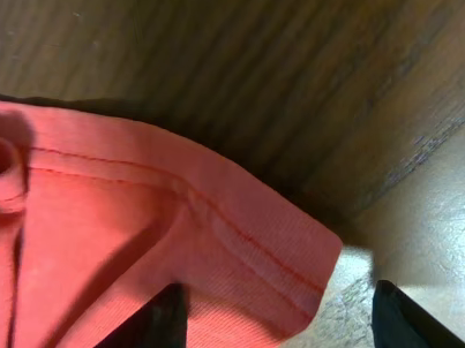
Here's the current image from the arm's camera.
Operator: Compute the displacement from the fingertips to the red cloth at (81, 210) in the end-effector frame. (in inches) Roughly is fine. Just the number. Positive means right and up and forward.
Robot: (-2, 1, 1)
